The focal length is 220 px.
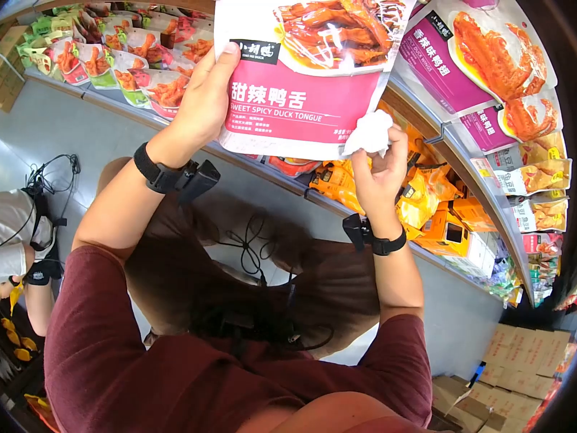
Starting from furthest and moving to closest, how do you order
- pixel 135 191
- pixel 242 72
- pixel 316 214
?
1. pixel 316 214
2. pixel 135 191
3. pixel 242 72

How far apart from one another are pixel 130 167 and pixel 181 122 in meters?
0.086

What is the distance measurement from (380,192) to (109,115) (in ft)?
3.116

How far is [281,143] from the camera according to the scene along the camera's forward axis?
0.788 feet

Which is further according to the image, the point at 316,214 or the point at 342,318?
the point at 316,214

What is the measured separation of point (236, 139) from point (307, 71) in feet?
0.353

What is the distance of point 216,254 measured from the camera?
83.6 cm

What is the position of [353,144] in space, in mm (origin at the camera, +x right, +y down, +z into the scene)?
(79, -85, 248)

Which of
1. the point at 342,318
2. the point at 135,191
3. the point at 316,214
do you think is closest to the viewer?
the point at 135,191

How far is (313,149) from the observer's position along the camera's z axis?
25.4 centimetres

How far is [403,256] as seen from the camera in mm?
325

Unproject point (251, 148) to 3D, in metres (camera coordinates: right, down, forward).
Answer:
(-0.041, -0.077, 0.239)

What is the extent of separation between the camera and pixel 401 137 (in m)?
0.236

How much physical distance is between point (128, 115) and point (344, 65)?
0.812m

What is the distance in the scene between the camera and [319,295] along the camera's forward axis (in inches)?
16.92

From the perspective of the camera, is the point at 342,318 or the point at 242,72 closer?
the point at 242,72

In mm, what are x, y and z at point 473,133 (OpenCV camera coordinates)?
(310, -131, 250)

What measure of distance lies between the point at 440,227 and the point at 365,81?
814mm

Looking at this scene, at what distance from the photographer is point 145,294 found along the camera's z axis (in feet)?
1.038

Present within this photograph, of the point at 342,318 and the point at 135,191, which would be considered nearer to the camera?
the point at 135,191

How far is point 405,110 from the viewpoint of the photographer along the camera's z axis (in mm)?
264

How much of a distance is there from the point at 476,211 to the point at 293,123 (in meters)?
0.899

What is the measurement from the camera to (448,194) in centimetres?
67.6
